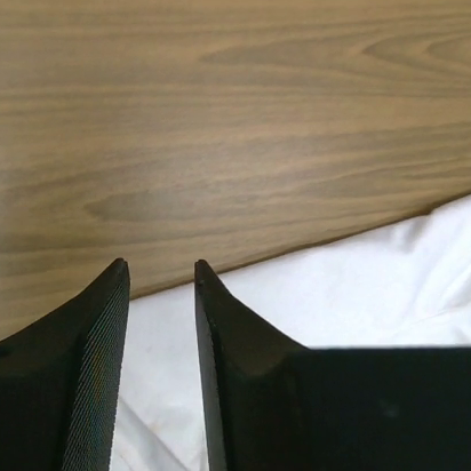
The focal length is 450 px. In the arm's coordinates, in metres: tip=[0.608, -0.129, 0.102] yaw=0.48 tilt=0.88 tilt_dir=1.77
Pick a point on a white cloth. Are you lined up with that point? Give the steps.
White cloth: at (450, 276)
Where the gripper would land if lowered vertically: (118, 246)
Error right in the picture ≈ 0.213 m
Error up in the picture ≈ -0.028 m
Picture right, in the arm's axes = (cos(yaw), sin(yaw)) = (cos(0.48), sin(0.48)) = (0.887, 0.462)
Picture up, in the arm's axes = (-sin(yaw), cos(yaw)) = (-0.462, 0.887)
Move = error right × picture right + error up × picture up = 0.213 × (0.887, 0.462) + (-0.028) × (-0.462, 0.887) = (0.202, 0.074) m
New position = tip + move = (0.608, -0.129) + (0.202, 0.074) = (0.810, -0.055) m
Distance to move = √(0.202² + 0.074²) = 0.215 m
Lined up (within 0.02 m)? 0.215 ≥ 0.02, so no
